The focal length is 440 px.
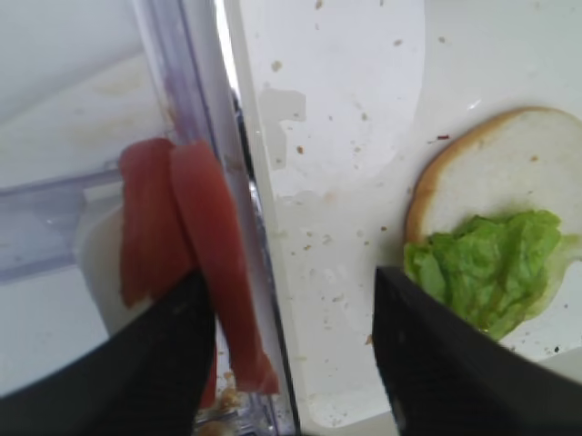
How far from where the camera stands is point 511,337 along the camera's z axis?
0.246 meters

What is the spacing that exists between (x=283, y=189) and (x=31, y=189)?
0.294ft

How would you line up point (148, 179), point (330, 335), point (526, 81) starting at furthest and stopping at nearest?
point (330, 335), point (526, 81), point (148, 179)

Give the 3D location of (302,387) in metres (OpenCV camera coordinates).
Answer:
(0.005, 0.095, 0.222)

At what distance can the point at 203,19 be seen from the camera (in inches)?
5.82

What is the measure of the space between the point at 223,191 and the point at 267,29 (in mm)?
70

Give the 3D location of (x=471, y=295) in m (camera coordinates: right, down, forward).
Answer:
(0.076, 0.042, 0.191)

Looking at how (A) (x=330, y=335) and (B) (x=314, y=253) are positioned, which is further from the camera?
(A) (x=330, y=335)

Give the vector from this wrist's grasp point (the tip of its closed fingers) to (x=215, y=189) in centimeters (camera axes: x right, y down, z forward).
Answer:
(-2.0, -3.0, -1.1)

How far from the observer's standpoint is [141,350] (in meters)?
0.078

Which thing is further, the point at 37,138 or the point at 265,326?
the point at 265,326

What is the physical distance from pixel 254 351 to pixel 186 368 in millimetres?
30

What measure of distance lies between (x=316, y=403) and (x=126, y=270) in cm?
15.3

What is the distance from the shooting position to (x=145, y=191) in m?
0.113

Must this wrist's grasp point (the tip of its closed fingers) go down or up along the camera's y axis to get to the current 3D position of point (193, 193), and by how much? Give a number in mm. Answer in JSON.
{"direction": "up", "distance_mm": 29}

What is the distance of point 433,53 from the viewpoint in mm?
171

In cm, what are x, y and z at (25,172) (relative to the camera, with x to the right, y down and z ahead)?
(-9.1, -0.8, 15.3)

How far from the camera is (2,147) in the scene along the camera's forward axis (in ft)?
0.487

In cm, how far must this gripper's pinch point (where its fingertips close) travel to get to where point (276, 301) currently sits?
7.7

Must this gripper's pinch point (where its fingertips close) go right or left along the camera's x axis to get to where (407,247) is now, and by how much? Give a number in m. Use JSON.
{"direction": "right", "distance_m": 0.046}

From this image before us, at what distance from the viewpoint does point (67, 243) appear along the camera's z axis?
0.166 meters

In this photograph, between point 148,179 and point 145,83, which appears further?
point 145,83

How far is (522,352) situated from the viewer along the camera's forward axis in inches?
9.99

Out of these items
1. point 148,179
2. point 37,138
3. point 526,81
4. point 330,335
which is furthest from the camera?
point 330,335

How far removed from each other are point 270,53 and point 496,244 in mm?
122

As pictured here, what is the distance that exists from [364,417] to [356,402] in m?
0.013

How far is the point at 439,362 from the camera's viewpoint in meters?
0.074
